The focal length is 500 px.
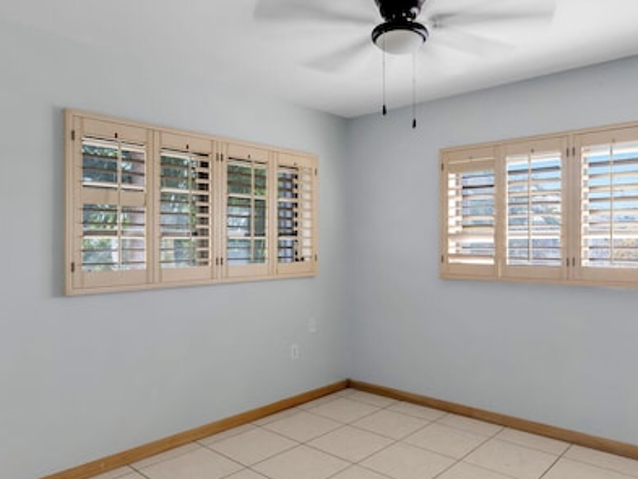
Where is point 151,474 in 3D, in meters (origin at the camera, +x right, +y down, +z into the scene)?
(-0.96, 1.36, 2.96)

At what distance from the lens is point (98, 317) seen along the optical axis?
9.86 feet

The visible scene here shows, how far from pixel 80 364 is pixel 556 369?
2.97 metres

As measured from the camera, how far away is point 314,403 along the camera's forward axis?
13.8 ft

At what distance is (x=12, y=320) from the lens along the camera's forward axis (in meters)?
2.69

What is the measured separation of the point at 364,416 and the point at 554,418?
1364 mm

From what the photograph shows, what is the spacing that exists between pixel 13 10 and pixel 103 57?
1.75 feet

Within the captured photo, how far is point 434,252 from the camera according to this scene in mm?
3955

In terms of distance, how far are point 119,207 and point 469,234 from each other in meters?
2.40

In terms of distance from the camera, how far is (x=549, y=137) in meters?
3.29

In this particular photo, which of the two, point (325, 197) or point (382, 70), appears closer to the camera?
point (382, 70)

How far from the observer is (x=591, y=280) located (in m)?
3.10

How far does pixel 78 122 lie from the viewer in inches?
114

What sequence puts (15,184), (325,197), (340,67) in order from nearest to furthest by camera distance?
(15,184) < (340,67) < (325,197)

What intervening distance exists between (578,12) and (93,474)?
11.8 feet

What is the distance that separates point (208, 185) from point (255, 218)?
49cm

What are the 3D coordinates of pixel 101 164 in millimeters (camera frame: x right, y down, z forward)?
(-1256, -433, 2984)

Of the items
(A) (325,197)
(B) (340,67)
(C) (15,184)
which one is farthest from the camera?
(A) (325,197)

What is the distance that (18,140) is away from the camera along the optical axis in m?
2.72

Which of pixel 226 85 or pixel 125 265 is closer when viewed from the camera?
pixel 125 265

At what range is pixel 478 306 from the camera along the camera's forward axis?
12.1ft

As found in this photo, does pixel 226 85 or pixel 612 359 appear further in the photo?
pixel 226 85

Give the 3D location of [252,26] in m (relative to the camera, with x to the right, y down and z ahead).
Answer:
(-0.34, -1.11, 2.65)
